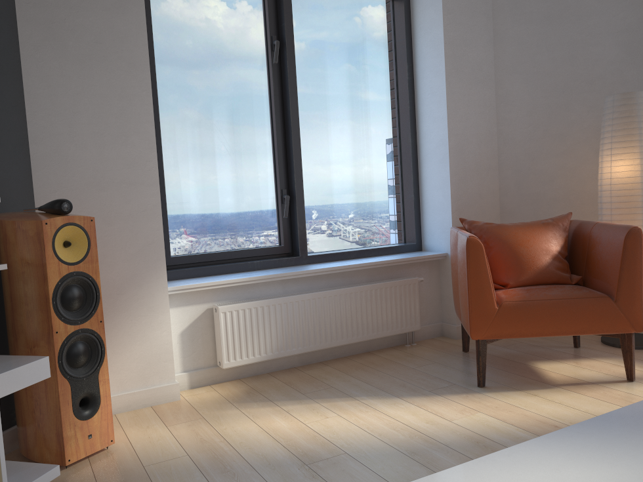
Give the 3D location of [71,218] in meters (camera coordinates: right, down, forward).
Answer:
(-1.01, -0.09, 2.36)

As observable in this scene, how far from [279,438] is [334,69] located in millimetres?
2564

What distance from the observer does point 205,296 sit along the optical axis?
333cm

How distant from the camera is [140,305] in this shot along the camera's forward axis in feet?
9.88

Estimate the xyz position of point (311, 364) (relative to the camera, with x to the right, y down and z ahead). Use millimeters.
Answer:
(-63, 771, 3636)

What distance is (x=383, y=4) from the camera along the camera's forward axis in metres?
4.21

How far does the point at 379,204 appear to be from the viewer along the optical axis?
425cm

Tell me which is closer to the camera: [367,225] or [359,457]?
[359,457]

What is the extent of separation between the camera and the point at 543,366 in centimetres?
330

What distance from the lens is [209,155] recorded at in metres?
3.64

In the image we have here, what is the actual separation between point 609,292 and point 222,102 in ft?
8.15

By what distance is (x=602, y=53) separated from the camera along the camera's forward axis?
3906mm

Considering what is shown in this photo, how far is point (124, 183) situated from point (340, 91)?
5.76 feet

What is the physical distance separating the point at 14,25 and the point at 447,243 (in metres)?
2.84

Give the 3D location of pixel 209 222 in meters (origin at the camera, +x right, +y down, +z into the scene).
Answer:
(-0.70, -0.11, 3.65)

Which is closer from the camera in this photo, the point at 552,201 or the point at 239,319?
the point at 239,319

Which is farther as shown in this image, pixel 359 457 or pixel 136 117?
pixel 136 117

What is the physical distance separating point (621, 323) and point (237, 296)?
2.06 meters

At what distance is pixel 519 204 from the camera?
414 cm

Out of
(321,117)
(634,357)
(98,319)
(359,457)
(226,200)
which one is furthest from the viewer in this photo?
(321,117)

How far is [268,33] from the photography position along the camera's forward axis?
376cm

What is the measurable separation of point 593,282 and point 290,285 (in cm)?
172

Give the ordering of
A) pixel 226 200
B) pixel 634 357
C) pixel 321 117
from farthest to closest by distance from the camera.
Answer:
pixel 321 117 > pixel 226 200 > pixel 634 357
